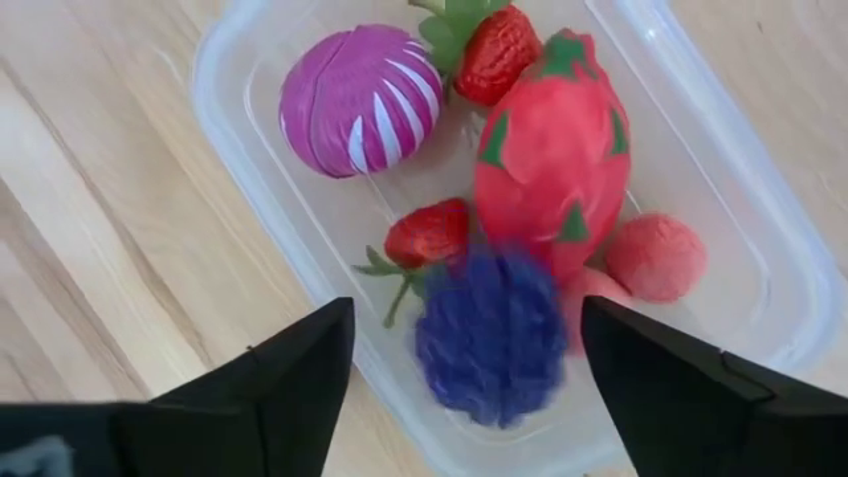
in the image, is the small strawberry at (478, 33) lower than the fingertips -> no
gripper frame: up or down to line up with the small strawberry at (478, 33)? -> up
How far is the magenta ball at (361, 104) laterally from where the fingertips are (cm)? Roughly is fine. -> 3 to the left
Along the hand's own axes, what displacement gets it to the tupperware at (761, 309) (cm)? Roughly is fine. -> 11 to the right / 2 down / 4 forward
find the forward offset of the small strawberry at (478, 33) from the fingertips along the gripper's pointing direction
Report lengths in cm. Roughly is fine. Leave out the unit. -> 5
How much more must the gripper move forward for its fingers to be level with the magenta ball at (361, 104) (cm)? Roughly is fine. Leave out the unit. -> 4
